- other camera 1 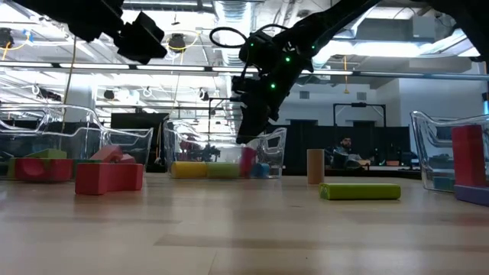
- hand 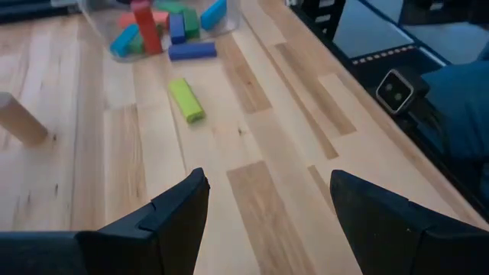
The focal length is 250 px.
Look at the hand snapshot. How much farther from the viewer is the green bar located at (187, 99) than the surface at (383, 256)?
about 25.8 centimeters

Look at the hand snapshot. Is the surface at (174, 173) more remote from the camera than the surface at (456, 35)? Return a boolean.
false

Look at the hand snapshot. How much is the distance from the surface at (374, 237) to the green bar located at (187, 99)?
about 29.3 centimeters

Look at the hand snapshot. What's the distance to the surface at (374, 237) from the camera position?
about 7.5 centimeters

